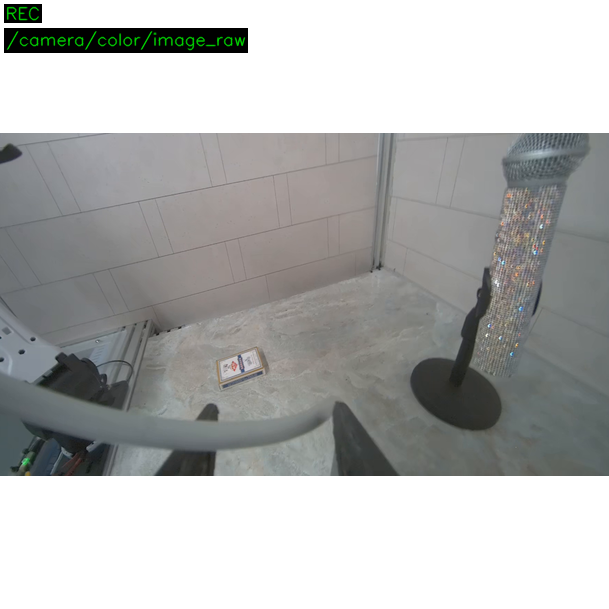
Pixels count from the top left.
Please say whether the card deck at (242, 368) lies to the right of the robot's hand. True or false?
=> False
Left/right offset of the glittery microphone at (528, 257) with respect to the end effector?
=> 23.2 cm right, approximately.
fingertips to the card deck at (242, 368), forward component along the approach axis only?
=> Roughly 27.7 cm ahead of the tips.
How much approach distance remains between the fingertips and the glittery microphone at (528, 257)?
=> Still 14.0 cm.
